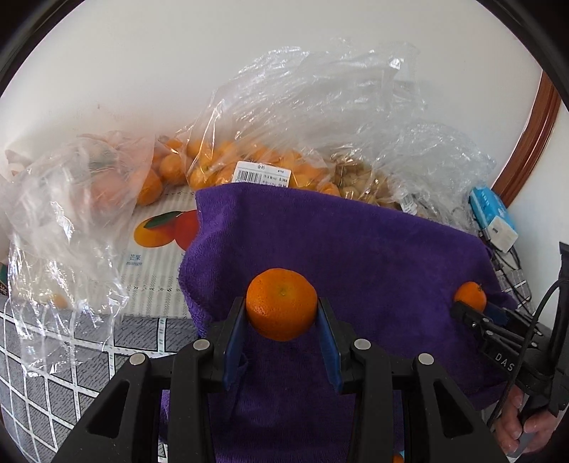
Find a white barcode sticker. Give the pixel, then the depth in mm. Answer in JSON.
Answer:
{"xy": [263, 174], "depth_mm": 202}

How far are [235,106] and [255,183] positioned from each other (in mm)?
97

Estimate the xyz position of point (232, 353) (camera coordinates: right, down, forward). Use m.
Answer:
(-0.019, 0.041, 0.075)

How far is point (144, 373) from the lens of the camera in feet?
0.182

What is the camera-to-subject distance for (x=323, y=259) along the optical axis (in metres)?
0.188

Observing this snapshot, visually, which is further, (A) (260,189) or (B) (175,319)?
(A) (260,189)

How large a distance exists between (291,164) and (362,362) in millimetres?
191

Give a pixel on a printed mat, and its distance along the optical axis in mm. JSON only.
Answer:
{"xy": [156, 249], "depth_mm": 174}

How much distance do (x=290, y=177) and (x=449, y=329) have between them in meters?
0.223

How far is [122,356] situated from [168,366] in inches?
3.51

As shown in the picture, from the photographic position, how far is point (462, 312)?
154mm

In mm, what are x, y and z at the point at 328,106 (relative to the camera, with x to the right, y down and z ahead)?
(55, -162, 210)

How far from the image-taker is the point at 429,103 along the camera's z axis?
8.62 inches

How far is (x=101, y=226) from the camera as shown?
0.125 meters

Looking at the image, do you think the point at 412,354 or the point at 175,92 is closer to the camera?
the point at 412,354

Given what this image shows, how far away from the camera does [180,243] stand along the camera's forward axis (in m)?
0.183

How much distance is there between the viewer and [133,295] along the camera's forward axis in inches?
5.55

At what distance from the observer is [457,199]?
279 millimetres

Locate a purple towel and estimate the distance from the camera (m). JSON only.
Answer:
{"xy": [355, 249], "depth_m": 0.200}

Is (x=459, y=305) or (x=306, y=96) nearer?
(x=459, y=305)
